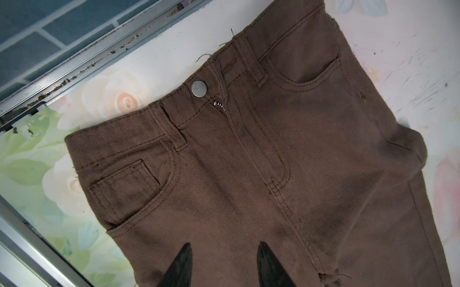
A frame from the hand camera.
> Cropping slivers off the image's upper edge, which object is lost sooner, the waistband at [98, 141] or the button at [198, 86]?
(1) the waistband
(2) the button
2
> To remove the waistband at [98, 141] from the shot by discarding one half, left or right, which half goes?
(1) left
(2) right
1
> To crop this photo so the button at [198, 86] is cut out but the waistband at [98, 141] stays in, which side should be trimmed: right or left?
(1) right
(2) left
1
